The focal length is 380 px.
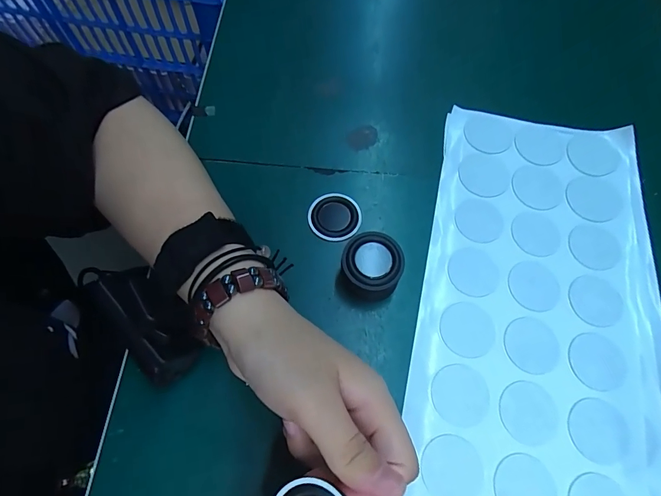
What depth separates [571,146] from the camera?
30.4 cm

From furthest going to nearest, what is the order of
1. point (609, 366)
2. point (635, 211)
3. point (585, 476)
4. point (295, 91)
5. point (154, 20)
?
point (295, 91), point (154, 20), point (635, 211), point (609, 366), point (585, 476)

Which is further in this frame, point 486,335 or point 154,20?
point 154,20

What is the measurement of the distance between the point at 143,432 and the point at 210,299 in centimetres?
11.3

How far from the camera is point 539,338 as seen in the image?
248 mm

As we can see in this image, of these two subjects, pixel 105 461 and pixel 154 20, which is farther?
pixel 154 20

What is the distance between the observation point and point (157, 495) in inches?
8.68

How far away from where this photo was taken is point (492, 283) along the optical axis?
26.1 cm

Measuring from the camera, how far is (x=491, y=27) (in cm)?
65.8

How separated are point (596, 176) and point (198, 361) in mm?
318

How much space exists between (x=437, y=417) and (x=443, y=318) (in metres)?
0.061

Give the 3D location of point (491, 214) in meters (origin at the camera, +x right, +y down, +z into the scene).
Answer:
(0.120, -0.025, 0.284)

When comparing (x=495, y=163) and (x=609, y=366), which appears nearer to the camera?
(x=609, y=366)

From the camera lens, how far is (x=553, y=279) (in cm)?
26.4

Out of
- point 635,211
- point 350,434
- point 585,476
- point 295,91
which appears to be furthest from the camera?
point 295,91

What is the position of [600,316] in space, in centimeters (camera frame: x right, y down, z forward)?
(18.0, 4.6, 25.4)

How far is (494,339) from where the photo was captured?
0.813ft

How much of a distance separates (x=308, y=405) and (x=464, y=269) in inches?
6.24

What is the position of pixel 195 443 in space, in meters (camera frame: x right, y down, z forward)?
(-0.082, 0.119, 0.232)

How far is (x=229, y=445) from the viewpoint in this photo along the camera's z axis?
0.757ft

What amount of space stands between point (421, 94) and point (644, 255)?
0.623m

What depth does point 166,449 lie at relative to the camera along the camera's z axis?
0.230 metres

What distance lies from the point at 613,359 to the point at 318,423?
206 mm
